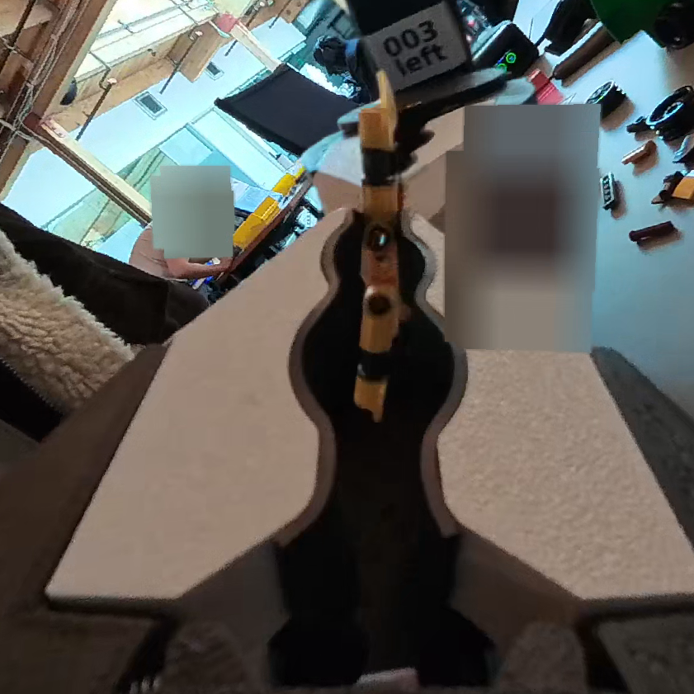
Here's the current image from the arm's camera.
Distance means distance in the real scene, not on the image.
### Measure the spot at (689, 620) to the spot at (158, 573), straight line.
Roughly 5.1 centimetres.

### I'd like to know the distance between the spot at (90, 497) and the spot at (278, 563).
About 2.3 centimetres.

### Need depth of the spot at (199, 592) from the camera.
6.7 centimetres or so.

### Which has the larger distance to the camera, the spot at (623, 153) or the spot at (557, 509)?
The spot at (623, 153) is farther.

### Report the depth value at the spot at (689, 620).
It's about 6.3 centimetres away.

